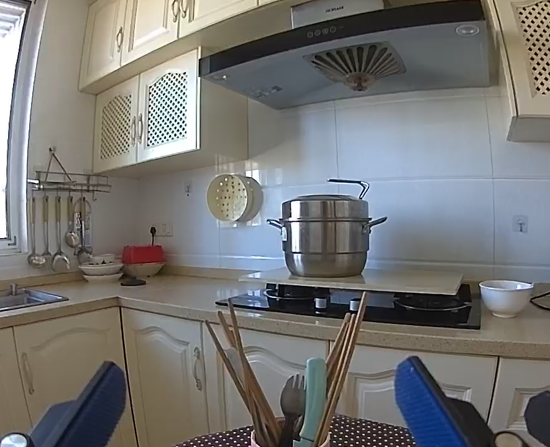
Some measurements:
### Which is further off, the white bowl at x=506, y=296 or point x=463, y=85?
Point x=463, y=85.

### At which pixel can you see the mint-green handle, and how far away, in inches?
x=313, y=400, 15 in

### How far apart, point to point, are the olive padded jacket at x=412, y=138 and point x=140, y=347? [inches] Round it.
This image doesn't seem to have an olive padded jacket in it.

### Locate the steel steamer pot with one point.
x=324, y=237

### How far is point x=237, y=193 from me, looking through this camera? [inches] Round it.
66 in.

